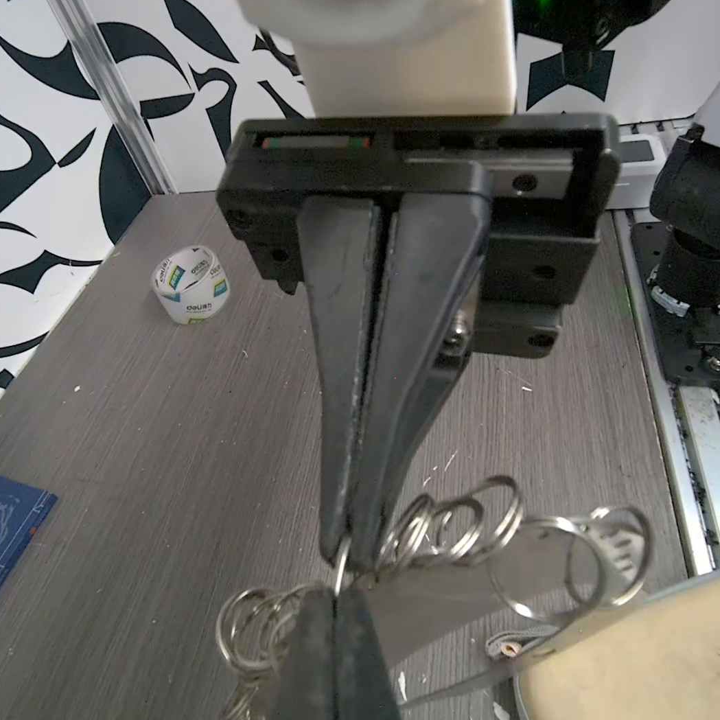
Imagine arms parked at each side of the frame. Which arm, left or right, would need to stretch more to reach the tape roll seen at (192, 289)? Right
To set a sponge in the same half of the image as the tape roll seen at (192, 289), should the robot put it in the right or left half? Left
